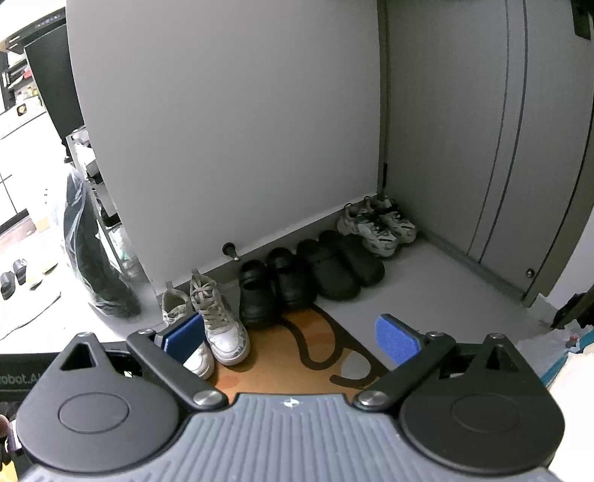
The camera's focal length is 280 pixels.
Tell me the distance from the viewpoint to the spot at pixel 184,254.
738 millimetres
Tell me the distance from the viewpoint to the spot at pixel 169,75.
526 millimetres
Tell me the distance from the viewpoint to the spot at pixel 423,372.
65 millimetres
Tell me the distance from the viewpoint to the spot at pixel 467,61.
558 millimetres
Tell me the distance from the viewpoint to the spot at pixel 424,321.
696 millimetres
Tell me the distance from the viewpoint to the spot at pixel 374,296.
796 millimetres
